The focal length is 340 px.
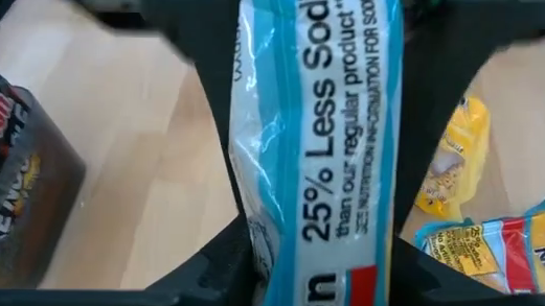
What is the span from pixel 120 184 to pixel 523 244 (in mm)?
296

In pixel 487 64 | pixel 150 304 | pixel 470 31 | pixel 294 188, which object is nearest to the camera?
pixel 150 304

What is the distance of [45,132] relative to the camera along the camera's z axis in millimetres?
231

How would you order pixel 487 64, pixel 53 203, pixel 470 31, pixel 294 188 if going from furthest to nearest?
pixel 487 64, pixel 53 203, pixel 470 31, pixel 294 188

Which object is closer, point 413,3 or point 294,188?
point 294,188

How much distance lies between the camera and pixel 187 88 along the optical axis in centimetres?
32.8

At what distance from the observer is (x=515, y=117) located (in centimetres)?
30.0

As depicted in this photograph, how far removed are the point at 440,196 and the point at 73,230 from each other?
0.274 metres

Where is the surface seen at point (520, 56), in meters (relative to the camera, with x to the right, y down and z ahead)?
(0.241, -0.094, 0.334)

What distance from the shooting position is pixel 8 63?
0.351 m

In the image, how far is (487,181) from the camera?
0.270 metres

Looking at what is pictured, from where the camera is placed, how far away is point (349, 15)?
0.061 m

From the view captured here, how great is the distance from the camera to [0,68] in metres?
0.348

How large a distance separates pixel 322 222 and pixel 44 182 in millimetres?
241

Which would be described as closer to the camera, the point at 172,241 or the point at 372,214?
the point at 372,214

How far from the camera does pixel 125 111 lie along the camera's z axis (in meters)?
0.317

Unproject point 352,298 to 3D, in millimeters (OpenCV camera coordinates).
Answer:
(15, 27, 63)

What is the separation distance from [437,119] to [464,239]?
14.8 cm

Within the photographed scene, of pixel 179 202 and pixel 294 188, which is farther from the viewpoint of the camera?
pixel 179 202

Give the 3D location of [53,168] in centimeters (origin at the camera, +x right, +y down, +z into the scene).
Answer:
(-16.0, 1.2, 24.2)

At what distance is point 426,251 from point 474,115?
0.401ft

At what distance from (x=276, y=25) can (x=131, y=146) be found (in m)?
0.267

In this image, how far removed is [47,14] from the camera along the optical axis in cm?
39.0
